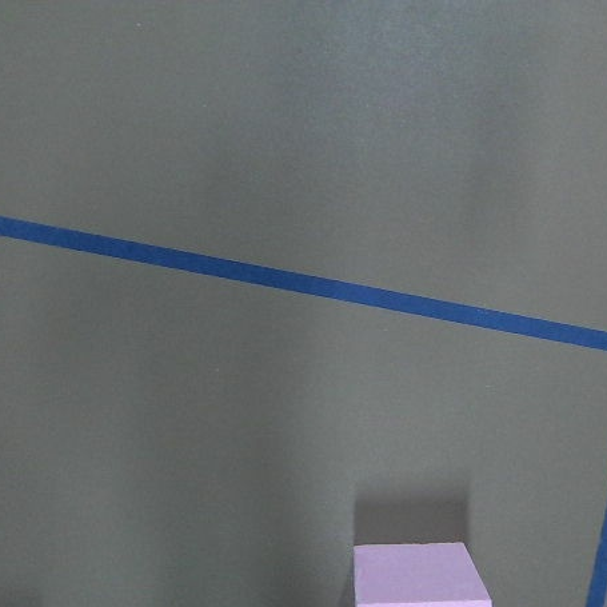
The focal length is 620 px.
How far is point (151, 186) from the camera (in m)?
0.325
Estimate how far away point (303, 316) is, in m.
0.331
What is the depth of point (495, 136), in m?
0.328
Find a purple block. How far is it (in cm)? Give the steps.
Location: (419, 592)
Opposite edges: (355, 591), (486, 591)
Apparent span = 486 - 355 = 131 px
Real span ≈ 6.1 cm
Depth = focal length * real span / apparent span = 620 * 6.1 / 131 = 28.9 cm
